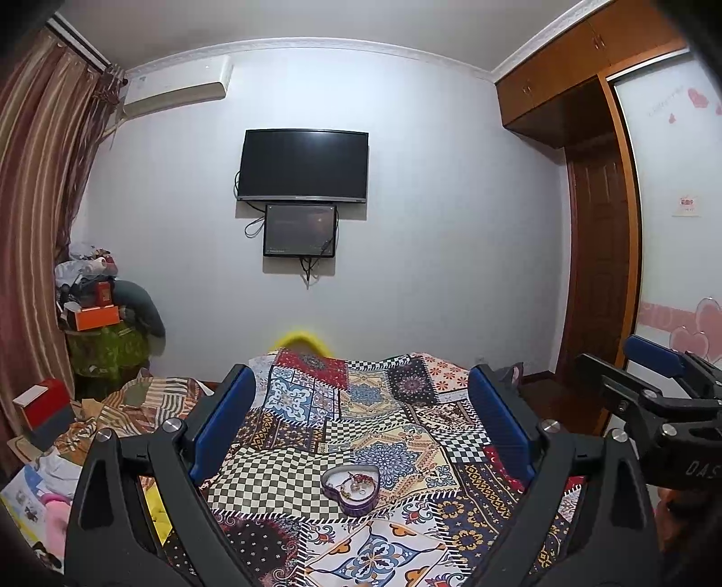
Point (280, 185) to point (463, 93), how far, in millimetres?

about 1510 millimetres

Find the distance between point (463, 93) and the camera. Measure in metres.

about 1.585 metres

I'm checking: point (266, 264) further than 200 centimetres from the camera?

nope

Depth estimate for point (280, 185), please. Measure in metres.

about 1.408 metres

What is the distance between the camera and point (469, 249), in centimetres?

about 171.6 centimetres

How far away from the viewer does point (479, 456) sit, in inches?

about 17.1 inches

